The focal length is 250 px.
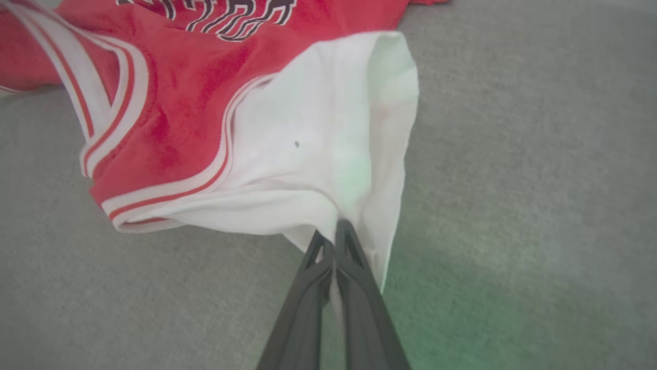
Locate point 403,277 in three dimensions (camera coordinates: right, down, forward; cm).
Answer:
(3.7, 4.5, 12.4)

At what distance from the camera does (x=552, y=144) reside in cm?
13.5

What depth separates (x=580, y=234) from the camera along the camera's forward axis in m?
0.119

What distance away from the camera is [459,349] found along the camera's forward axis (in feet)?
0.369

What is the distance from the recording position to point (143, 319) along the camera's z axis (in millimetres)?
143

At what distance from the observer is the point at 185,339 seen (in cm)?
13.5

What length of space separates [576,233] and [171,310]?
0.214 meters

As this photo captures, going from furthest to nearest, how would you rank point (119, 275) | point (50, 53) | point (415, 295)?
1. point (50, 53)
2. point (119, 275)
3. point (415, 295)

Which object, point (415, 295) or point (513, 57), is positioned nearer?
point (415, 295)

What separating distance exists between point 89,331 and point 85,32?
0.223 meters

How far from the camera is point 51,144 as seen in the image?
19.9 cm

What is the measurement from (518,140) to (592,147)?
0.127 ft

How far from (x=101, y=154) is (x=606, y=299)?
11.35 inches

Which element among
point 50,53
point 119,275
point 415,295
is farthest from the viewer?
point 50,53

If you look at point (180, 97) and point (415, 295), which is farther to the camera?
point (180, 97)

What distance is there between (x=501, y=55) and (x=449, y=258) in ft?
0.445

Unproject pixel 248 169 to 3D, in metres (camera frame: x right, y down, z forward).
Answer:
(-0.043, -0.008, 0.137)

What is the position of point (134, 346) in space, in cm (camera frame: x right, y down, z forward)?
(-11.1, 9.2, 14.1)

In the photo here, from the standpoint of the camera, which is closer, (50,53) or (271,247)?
(271,247)

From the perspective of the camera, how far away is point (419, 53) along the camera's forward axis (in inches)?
6.64

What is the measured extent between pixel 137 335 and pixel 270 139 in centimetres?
13.6

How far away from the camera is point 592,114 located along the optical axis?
5.47 inches

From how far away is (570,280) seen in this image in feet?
0.371
